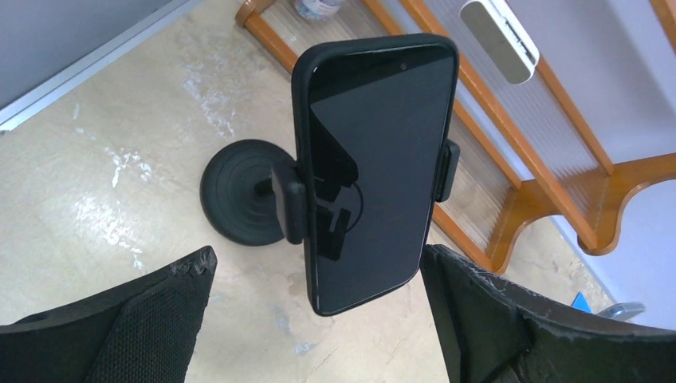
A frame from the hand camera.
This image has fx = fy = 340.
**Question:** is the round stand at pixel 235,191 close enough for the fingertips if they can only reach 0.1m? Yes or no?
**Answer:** No

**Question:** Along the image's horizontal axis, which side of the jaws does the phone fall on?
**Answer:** Right

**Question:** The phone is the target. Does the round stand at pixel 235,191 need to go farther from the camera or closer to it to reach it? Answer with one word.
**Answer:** Closer

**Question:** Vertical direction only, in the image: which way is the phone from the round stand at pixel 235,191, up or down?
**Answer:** Up

